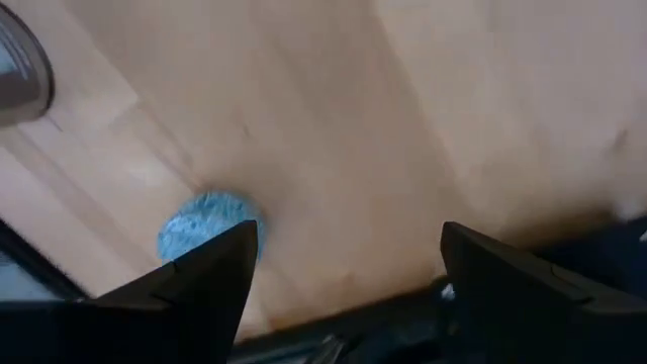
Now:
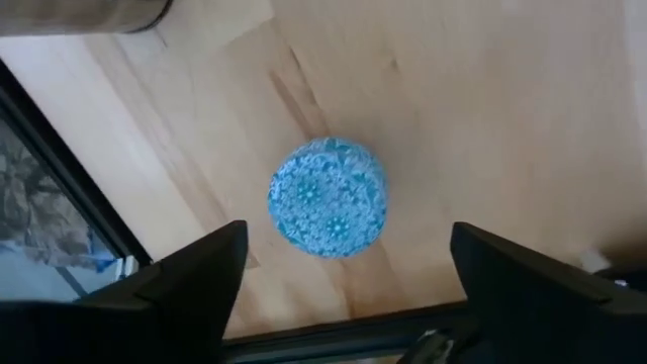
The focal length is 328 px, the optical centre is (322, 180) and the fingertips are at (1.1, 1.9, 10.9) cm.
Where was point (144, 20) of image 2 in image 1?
[34, 112]
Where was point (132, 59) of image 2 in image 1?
[33, 138]
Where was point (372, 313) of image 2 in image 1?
[288, 324]
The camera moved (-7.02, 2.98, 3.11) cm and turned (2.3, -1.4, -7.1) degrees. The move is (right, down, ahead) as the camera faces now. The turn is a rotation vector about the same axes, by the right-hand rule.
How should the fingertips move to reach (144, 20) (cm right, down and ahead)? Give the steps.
In image 1: (34, 112)
Lens distortion: small
Without the rotation = (34, 112) rotated by (-2.3, 1.4, 7.1) degrees = (60, 93)
Shift in x = 60 − 144 = -84 px
Pixels from centre = 60 − 322 = -262 px
Depth = (focal length × move right − pixels from centre × move ahead) / shift = (328 × (-7.02) − (-262) × 3.11) / (-84) = (-2302.56 − (-814.82)) / (-84) = -1487.74 / (-84) = 17.7 cm
Right of the camera ≈ -9.8 cm
Down from the camera ≈ -8.7 cm
Offset = (right, down, depth) − fingertips = (-9.8, -8.7, 17.7) − (1.1, 1.9, 10.9) = (-10.9, -10.6, 6.8) cm
Would closing now pinch that exact spot? no
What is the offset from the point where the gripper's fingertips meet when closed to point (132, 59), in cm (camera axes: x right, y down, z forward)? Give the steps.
In image 1: (33, 138)
Lens distortion: small
Without the rotation = (33, 138) rotated by (-2.3, 1.4, 7.1) degrees = (55, 118)
Shift in x = 55 − 132 = -77 px
Pixels from centre = 55 − 322 = -267 px
Depth = (focal length × move right − pixels from centre × move ahead) / shift = (328 × (-7.02) − (-267) × 3.11) / (-77) = (-2302.56 − (-830.37)) / (-77) = -1472.19 / (-77) = 19.1 cm
Right of the camera = (x − centre x) × depth / focal length = (132 − 322) × 19.1 / 328 = -11.1 cm
Down from the camera = (y − centre y) × depth / focal length = (59 − 180) × 19.1 / 328 = -7.0 cm
Offset = (right, down, depth) − fingertips = (-11.1, -7.0, 19.1) − (1.1, 1.9, 10.9) = (-12.2, -8.9, 8.2) cm
Would closing now pinch that exact spot? no
